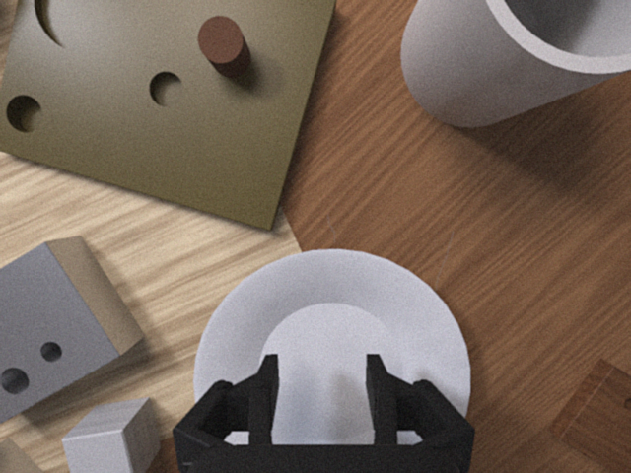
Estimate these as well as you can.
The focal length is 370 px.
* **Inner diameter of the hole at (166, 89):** 1.8 cm
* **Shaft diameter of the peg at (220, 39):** 2.0 cm
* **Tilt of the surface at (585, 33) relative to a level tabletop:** 89 deg
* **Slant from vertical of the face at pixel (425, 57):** 1 deg
